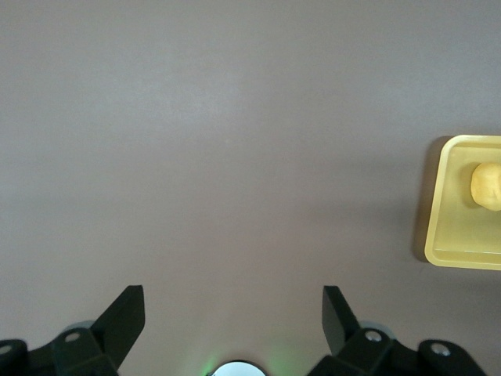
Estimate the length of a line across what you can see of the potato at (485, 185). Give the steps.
True size: about 8.2 cm
Edges: (485, 163), (485, 207)
Apparent size = 207 - 163 = 44 px
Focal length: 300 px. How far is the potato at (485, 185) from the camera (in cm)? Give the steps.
Distance from the camera = focal length * true size / apparent size = 300 * 8.2 / 44 = 55.9 cm
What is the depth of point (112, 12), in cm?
58.9
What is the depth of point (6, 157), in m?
0.676
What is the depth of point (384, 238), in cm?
62.7
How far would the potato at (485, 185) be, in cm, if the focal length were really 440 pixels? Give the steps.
Distance from the camera = focal length * true size / apparent size = 440 * 8.2 / 44 = 82.0 cm
